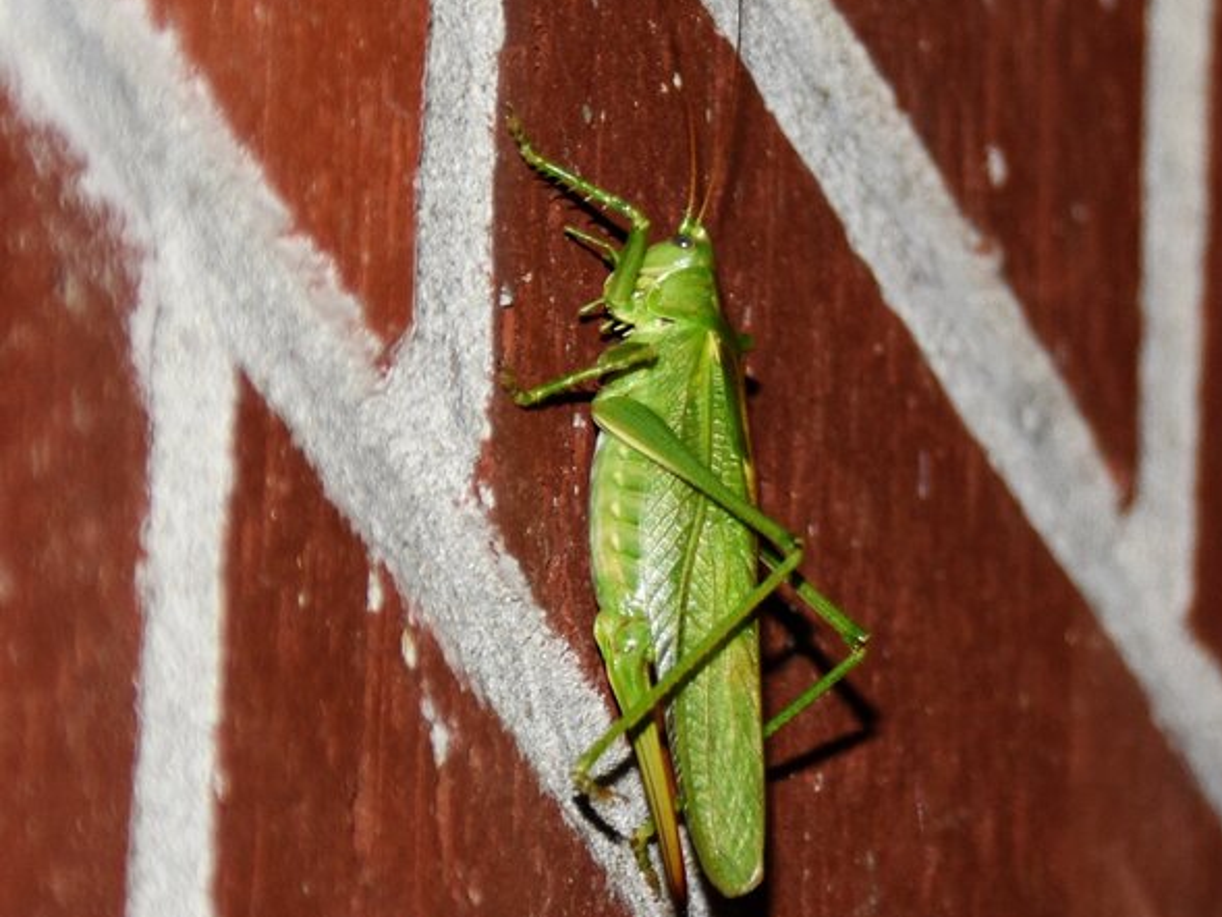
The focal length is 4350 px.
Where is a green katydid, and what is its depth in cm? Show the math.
Location: (683, 542)
Edge pixels: (623, 198), (727, 893)
Size in the image = √((727 - 623)² + (893 - 198)²) = 703 px
Actual size ≈ 5.4 cm
Depth = focal length × actual size / size in the image = 4350 × 5.4 / 703 = 33.4 cm
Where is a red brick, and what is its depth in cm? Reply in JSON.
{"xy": [953, 781], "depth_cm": 36.0}
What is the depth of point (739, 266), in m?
0.34
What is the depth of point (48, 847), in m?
0.26
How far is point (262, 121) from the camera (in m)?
0.28
